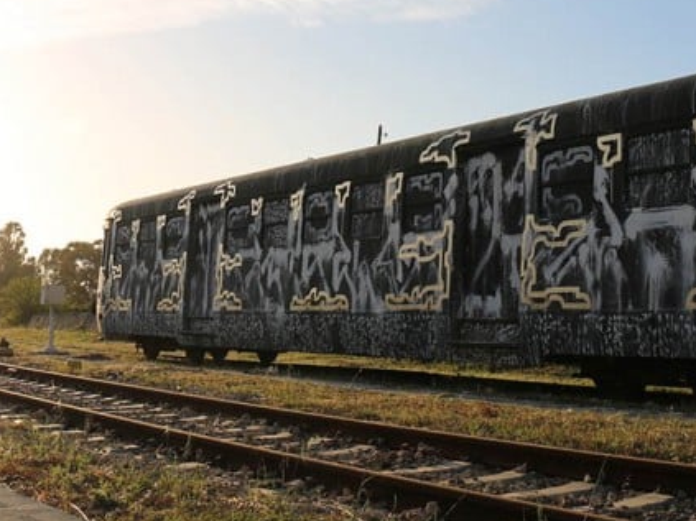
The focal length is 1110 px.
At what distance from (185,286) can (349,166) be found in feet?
19.7

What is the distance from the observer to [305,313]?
17.1m

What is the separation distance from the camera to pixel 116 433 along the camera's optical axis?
36.3 feet

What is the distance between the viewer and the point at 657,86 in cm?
1114

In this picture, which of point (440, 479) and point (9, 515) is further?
point (440, 479)

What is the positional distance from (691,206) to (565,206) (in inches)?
73.1

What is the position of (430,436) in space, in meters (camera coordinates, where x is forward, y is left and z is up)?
(9.11, -0.68, -1.40)

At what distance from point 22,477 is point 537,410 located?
5040 mm

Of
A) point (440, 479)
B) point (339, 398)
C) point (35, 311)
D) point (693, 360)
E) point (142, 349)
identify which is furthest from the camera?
point (35, 311)

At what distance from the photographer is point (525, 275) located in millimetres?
12538

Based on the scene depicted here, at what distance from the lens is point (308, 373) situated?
60.1 ft

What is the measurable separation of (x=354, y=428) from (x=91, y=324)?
36.2 meters

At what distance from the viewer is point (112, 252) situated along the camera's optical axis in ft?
81.7

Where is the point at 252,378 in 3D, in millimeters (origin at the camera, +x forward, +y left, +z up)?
(16907, 1330, -1691)

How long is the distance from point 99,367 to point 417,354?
7.82 meters

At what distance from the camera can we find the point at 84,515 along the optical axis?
6827mm

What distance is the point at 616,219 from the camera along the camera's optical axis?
1138 cm

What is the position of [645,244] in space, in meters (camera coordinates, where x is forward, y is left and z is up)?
(10.96, -2.99, 0.15)

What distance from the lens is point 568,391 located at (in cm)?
1343

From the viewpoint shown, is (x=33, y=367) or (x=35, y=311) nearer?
(x=33, y=367)

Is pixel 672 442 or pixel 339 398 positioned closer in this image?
pixel 672 442

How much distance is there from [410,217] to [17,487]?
7733 millimetres

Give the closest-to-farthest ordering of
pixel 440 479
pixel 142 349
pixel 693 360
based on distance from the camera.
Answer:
pixel 440 479 → pixel 693 360 → pixel 142 349
